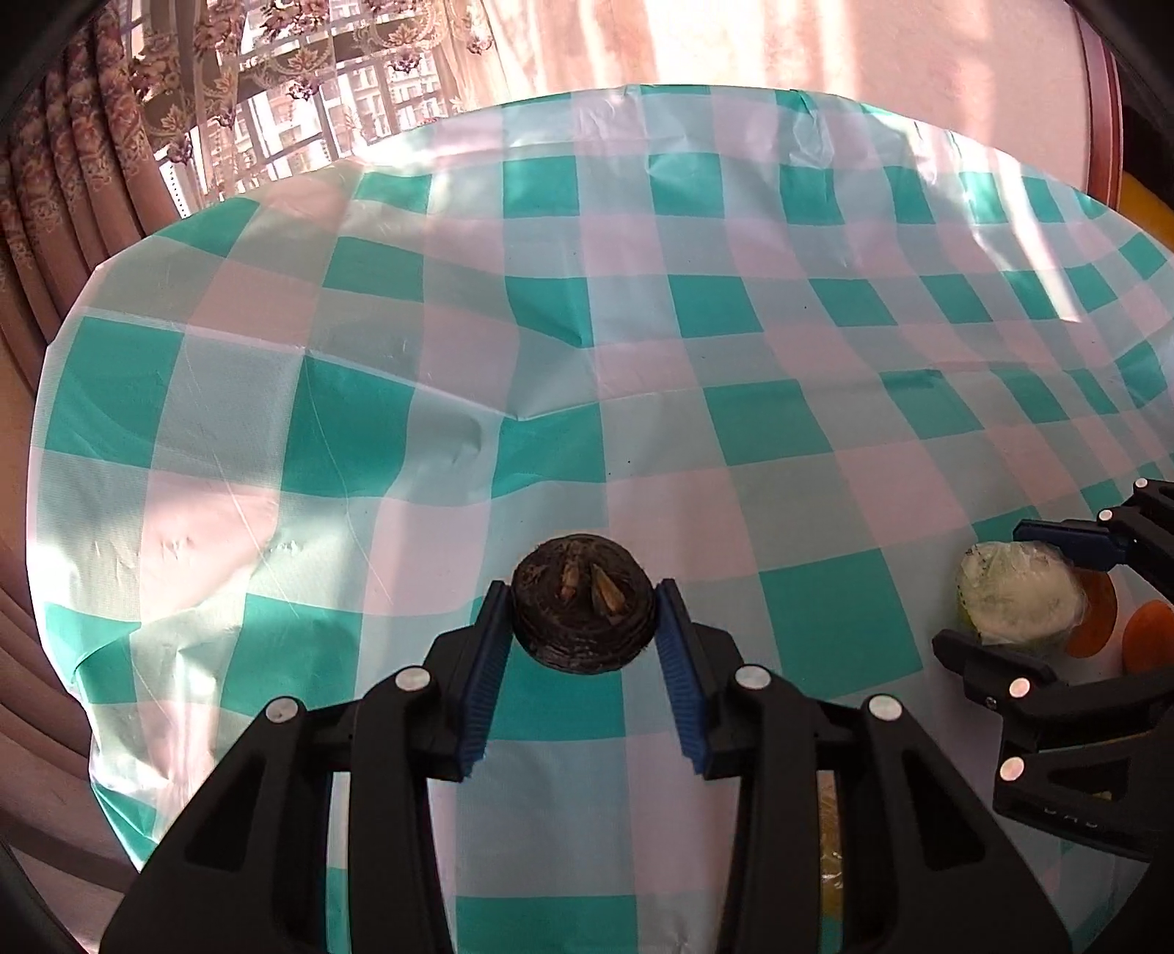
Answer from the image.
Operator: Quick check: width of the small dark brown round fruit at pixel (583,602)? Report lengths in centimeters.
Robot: Around 3.6 cm
